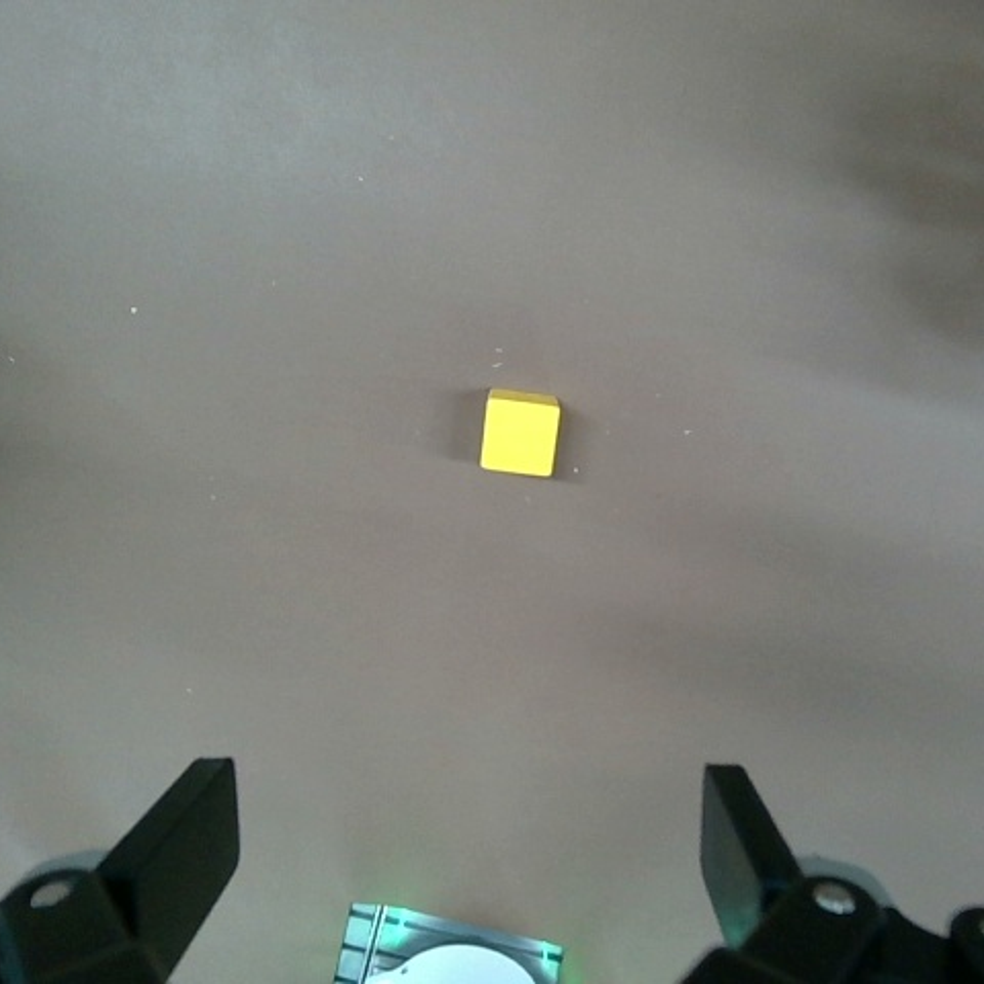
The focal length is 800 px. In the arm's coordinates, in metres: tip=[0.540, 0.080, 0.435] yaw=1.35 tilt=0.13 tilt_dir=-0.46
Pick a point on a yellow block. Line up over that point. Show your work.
Yellow block: at (521, 421)
Going straight down, the gripper lands at: (524, 447)
Offset right in the image ≈ -0.002 m
Offset up in the image ≈ 0.018 m
Image right, in the arm's axes = (cos(yaw), sin(yaw)) = (cos(1.35), sin(1.35)) = (0.219, 0.976)
Image up, in the arm's axes = (-sin(yaw), cos(yaw)) = (-0.976, 0.219)
Move = offset right × image right + offset up × image up = -0.002 × (0.219, 0.976) + 0.018 × (-0.976, 0.219) = (-0.018, 0.002) m
New position = tip + move = (0.540, 0.080) + (-0.018, 0.002) = (0.522, 0.082) m
Distance to move = √((-0.018)² + 0.002²) = 0.018 m
Lined up before moving (within 0.02 m)? 0.018 < 0.02, so yes
